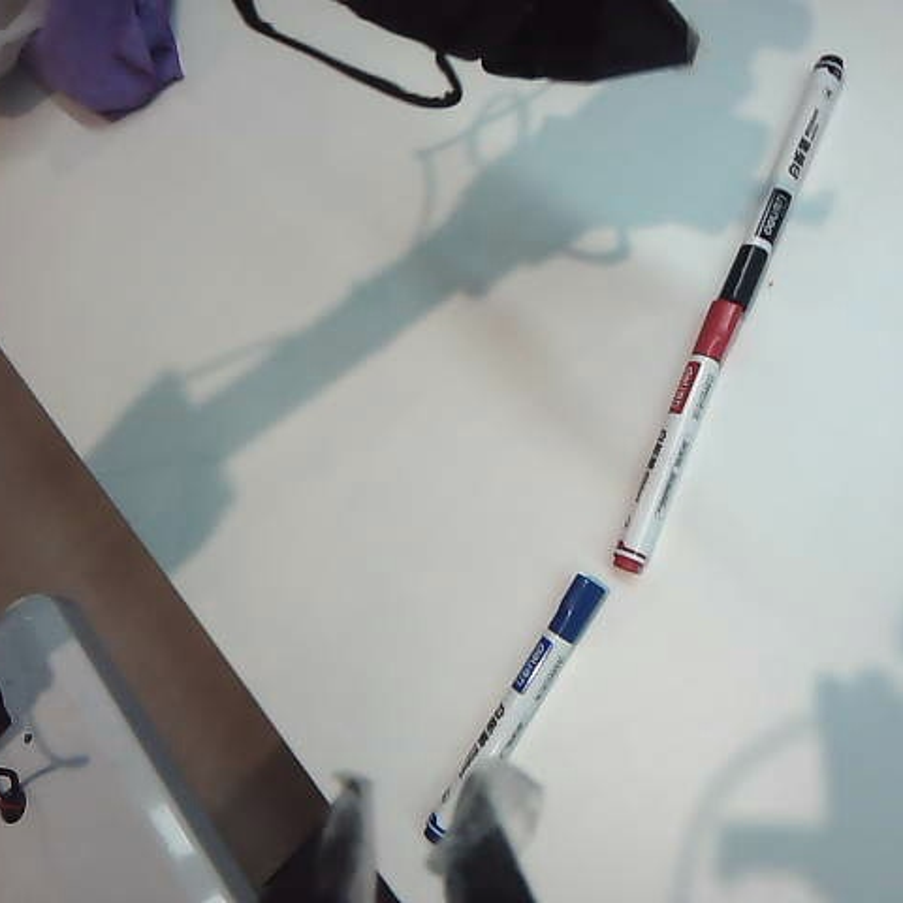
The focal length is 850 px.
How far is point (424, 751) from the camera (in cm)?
43.3
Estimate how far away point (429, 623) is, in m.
0.451
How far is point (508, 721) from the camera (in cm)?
41.3
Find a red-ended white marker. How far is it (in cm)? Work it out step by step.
Location: (695, 390)
Edge pixels: (623, 569), (833, 56)
Apparent size = √((833 − 623)² + (569 − 56)²) = 554 px
Actual size ≈ 29.0 cm
Distance = focal length × actual size / apparent size = 850 × 29.0 / 554 = 44.5 cm
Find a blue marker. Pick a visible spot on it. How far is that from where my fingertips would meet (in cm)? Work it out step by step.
Where the fingertips would meet: at (418, 782), depth ≈ 9.6 cm
Blue marker: at (586, 593), depth ≈ 41.6 cm
Ahead = object depth − fingertip depth = 41.6 − 9.6 = 32.0 cm
Right of the fingertips ≈ 5.2 cm
Down from the fingertips ≈ 3.3 cm
Total distance = √(ahead² + right² + down²) = √(32.0² + 5.2² + 3.3²) = 32.6 cm
